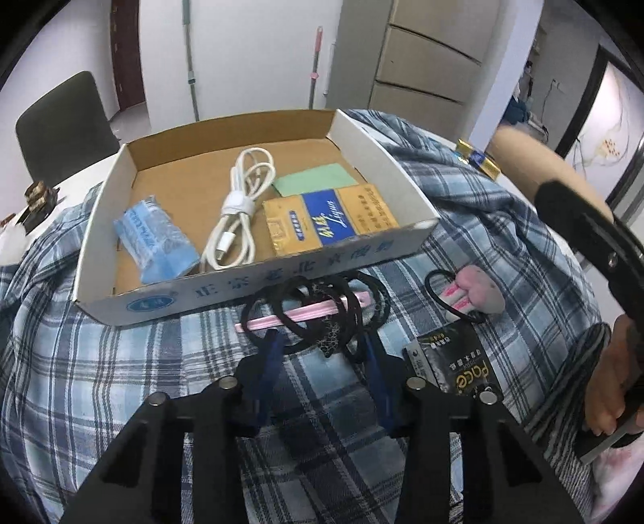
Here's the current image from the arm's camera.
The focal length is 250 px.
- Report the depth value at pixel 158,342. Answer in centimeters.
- 12.3cm.
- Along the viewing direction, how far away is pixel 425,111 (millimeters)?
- 849mm.
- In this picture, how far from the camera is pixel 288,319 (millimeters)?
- 133mm.
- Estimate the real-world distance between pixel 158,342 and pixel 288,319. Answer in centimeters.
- 8.4cm.
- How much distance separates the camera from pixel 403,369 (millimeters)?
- 88mm.
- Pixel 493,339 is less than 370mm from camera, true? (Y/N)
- Y.
